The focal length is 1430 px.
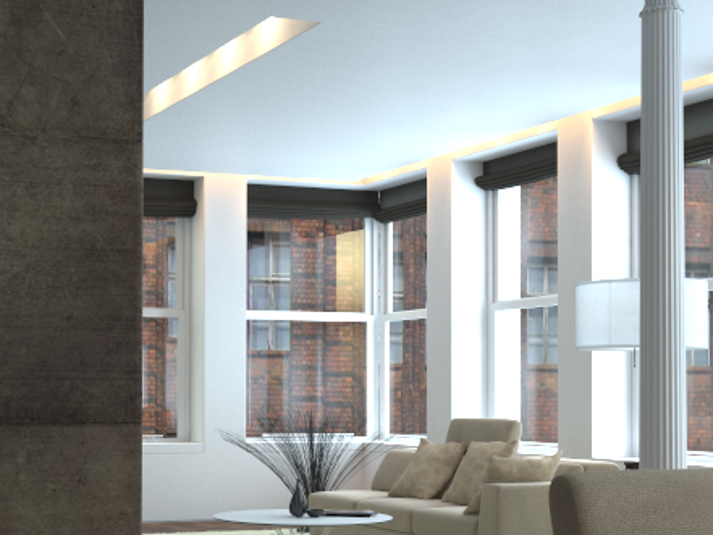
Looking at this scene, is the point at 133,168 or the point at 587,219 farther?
the point at 587,219

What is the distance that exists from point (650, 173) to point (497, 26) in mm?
2070

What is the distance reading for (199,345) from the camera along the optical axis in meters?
12.5

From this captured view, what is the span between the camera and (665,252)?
5728 millimetres

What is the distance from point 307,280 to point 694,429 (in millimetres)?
4604

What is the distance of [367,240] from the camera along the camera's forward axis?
13567 mm

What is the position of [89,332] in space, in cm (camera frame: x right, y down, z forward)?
(-93, 22, 496)

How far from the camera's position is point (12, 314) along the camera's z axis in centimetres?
483

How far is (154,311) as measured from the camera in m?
12.5

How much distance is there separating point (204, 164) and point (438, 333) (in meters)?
2.37

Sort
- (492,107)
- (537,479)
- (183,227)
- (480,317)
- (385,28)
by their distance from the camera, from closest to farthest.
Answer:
(385,28) < (537,479) < (492,107) < (480,317) < (183,227)

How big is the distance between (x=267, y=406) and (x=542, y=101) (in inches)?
180

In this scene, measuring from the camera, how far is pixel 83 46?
16.5 feet

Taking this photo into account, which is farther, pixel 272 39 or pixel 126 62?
pixel 272 39

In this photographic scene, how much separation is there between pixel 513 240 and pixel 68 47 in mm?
7043

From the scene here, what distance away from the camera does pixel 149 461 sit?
12050 millimetres

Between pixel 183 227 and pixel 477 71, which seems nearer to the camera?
pixel 477 71

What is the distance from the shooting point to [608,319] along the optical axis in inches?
311

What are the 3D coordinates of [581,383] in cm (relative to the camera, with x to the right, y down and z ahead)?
(154, 81, 1014)

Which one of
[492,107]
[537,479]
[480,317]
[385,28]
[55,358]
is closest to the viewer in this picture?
[55,358]

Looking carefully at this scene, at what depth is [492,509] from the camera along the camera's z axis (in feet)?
27.4

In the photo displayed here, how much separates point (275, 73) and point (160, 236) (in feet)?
14.3

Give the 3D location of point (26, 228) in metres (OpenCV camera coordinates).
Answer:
(-1.14, -0.14, 4.88)
